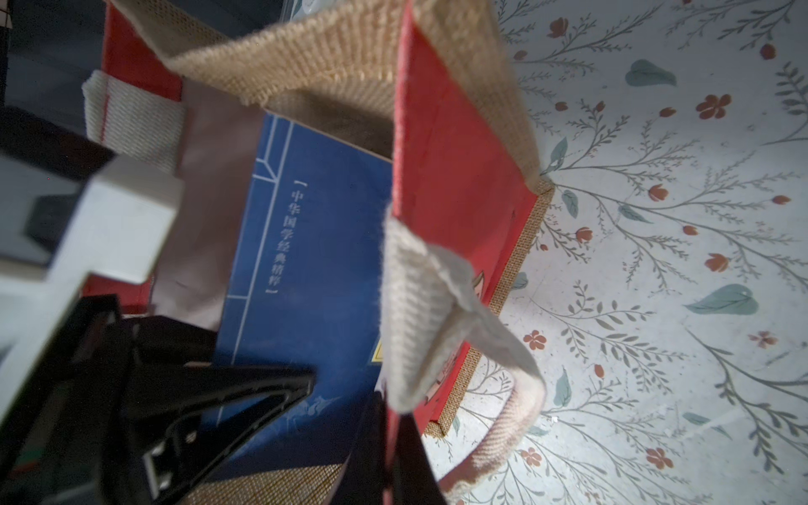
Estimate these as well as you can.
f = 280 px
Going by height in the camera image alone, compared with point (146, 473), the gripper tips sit higher.
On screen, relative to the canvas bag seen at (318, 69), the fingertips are lower.
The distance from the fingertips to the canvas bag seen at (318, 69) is 103 millimetres.
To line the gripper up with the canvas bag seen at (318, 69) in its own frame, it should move 23 millimetres left and 95 millimetres up.
